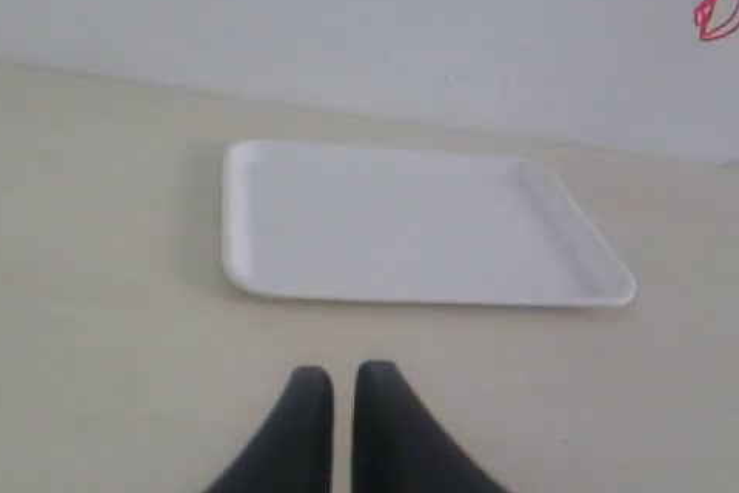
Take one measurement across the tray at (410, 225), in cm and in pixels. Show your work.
Real span ≈ 26.3 cm
Edge pixels: (222, 217), (600, 234)
Span in the image = √((600 - 222)² + (234 - 217)²) = 378 px
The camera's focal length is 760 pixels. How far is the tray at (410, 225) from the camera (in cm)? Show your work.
Depth = focal length × real span / span in the image = 760 × 26.3 / 378 = 52.9 cm
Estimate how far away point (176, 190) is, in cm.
52.0
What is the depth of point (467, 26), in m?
0.617
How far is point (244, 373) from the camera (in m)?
0.381
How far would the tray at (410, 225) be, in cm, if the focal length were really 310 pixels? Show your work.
Depth = focal length × real span / span in the image = 310 × 26.3 / 378 = 21.6 cm
